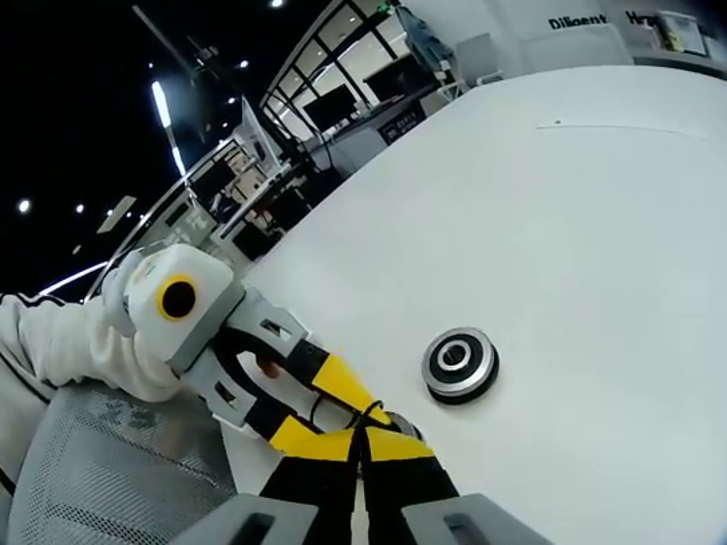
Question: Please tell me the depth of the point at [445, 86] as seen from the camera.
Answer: 196.0 centimeters

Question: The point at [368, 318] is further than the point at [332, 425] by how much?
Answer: 6.7 centimeters

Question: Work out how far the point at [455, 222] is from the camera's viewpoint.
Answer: 27.1 centimeters

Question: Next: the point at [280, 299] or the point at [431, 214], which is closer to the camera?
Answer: the point at [431, 214]

